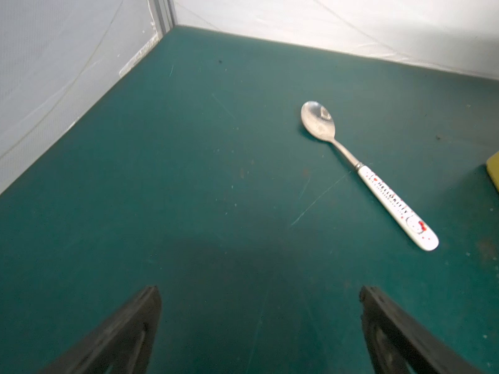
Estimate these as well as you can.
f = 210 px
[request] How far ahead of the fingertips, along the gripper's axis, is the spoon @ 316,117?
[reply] 172 mm
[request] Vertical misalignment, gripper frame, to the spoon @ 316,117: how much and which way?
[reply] up by 44 mm
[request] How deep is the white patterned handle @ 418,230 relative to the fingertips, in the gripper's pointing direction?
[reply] 70 mm
